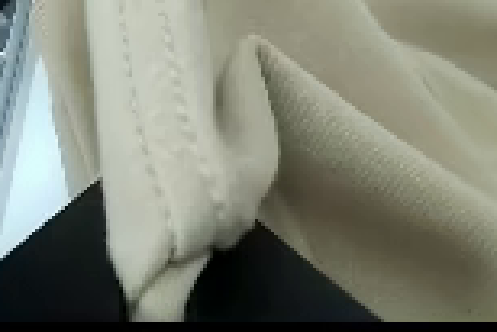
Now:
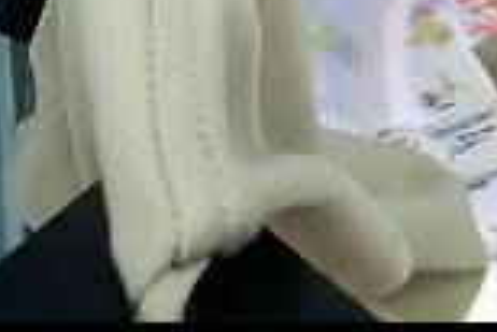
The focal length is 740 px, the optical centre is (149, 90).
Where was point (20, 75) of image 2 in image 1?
out of view
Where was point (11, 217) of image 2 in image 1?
hidden
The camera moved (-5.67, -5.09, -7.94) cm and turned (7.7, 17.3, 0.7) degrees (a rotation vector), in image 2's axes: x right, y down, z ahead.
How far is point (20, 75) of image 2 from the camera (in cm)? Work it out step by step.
Match in image 1: out of view, so can't triangulate
Estimated depth ≈ 71.3 cm
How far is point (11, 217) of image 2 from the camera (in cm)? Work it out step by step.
Match in image 1: hidden, so can't triangulate
Estimated depth ≈ 58.3 cm
